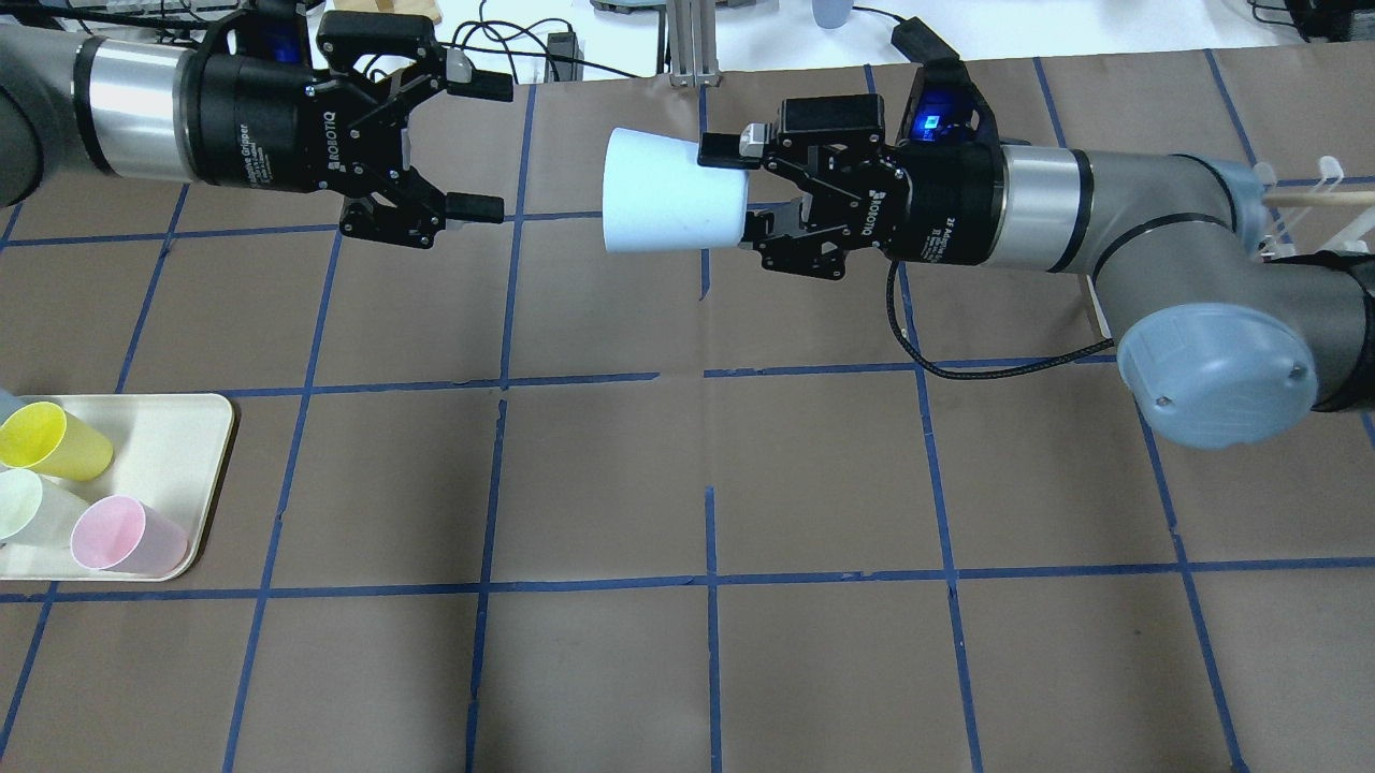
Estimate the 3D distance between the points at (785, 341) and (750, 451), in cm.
14.6
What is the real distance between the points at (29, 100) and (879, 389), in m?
0.748
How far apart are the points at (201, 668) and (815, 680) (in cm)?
62.8
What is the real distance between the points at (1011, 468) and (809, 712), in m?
0.337
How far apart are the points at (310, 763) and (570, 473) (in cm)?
37.7
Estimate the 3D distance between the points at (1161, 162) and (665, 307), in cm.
57.4
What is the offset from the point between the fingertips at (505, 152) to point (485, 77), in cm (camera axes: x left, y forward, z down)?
0.0, -4.8, -2.9
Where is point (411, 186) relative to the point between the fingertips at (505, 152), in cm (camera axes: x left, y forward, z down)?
6.2, 0.3, 2.1
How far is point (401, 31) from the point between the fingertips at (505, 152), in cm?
9.0
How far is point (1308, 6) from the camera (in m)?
1.111
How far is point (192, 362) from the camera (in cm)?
93.0
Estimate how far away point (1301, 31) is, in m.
1.137
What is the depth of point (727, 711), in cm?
72.9
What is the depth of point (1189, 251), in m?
0.389
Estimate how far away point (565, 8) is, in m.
1.265
